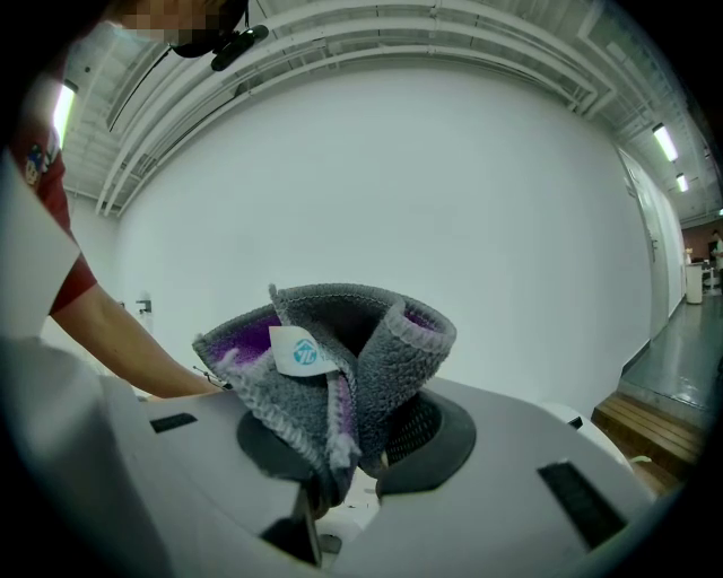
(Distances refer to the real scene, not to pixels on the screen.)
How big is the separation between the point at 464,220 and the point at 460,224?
25 millimetres

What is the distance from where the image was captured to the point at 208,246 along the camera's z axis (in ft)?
2.35

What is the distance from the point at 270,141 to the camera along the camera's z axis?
68.4 centimetres

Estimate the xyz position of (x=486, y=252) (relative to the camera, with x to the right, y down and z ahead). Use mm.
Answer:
(456, -121, 536)

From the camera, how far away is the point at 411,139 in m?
0.57

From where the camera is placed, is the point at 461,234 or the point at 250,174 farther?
the point at 250,174

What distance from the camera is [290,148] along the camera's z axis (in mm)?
662

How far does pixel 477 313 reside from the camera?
1.745 feet

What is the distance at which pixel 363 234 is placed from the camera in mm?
599

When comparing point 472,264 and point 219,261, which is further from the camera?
point 219,261

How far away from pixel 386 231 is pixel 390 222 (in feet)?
0.12

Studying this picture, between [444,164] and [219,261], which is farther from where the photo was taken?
[219,261]

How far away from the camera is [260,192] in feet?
2.21

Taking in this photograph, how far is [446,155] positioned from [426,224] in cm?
33.0

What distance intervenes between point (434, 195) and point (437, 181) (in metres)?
0.07

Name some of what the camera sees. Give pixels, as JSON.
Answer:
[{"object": "cloth", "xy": [362, 349]}]

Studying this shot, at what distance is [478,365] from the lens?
518 millimetres

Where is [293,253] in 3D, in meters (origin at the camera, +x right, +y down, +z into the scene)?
(-0.271, -0.127, 0.642)
